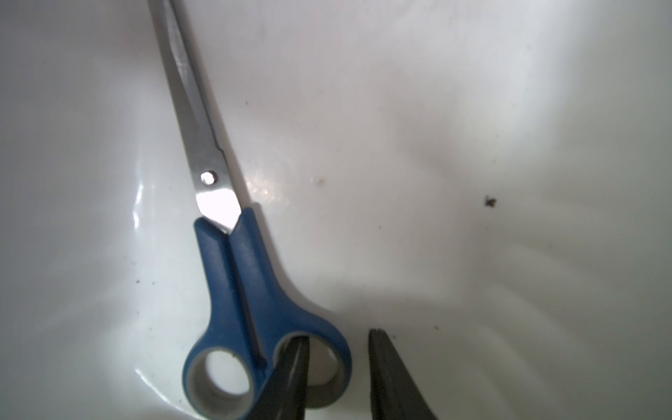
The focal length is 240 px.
left or right of the gripper, the blue-handled scissors? Reply in plain English. Left, judging by the image.
What is the depth value of the blue-handled scissors in inches? Reply in plain English. 3.7 inches.
